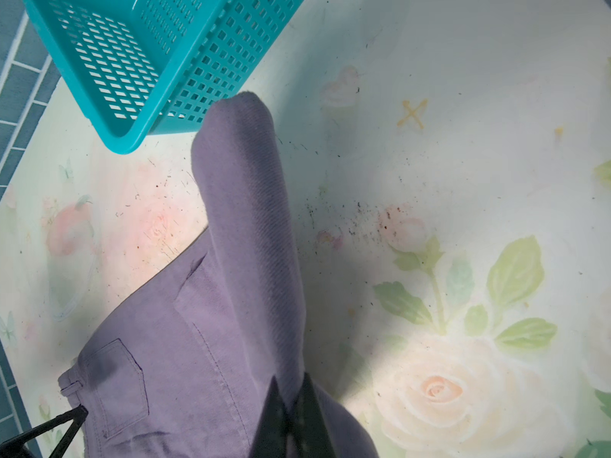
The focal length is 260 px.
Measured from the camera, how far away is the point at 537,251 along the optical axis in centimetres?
20.3

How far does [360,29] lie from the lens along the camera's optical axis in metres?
0.24

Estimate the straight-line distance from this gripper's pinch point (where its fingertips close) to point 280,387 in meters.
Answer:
0.02

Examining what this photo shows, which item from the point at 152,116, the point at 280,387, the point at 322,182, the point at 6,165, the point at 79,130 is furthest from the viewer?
the point at 6,165

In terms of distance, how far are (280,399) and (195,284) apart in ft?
0.88

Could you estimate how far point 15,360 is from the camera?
561mm

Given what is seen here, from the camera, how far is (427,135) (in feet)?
0.73

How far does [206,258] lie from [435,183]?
25.2 cm

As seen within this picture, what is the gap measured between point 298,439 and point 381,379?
0.21 metres

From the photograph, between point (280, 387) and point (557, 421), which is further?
point (557, 421)

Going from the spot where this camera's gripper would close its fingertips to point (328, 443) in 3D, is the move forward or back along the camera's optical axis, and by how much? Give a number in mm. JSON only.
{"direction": "back", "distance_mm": 30}

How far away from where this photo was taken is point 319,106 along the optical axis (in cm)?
25.3

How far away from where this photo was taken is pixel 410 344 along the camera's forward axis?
0.24m

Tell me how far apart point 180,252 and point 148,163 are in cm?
12.5

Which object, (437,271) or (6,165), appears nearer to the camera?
(437,271)

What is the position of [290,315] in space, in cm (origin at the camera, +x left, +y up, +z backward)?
(0.5, -2.7, -8.5)

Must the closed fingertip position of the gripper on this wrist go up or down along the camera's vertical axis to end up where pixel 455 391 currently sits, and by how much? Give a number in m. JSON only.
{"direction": "down", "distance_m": 0.077}

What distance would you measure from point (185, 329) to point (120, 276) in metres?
0.15

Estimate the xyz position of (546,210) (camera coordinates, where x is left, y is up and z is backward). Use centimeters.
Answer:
(-17.3, 1.3, -20.0)

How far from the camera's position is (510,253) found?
0.21 m

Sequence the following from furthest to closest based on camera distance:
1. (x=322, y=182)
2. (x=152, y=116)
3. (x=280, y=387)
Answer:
(x=322, y=182) > (x=152, y=116) > (x=280, y=387)

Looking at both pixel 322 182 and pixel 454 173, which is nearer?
pixel 454 173

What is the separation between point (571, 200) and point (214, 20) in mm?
270

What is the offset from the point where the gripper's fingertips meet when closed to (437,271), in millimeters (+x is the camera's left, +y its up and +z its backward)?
(-118, 20, -134)

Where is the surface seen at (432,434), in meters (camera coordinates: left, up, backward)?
(-0.114, -0.175, -0.235)

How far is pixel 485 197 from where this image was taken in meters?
0.21

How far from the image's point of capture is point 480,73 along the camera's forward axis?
0.684ft
